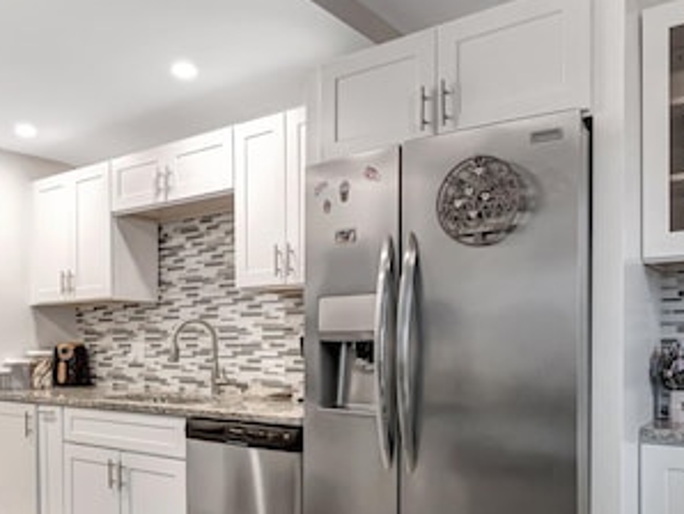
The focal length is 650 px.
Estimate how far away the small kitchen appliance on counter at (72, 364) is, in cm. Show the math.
Edges: (72, 341), (72, 387)
Physical size: about 30.2 cm
Size in pixels = 387 - 341 = 46 px
Depth = focal length * physical size / size in pixels = 650 * 30.2 / 46 = 426.7 cm
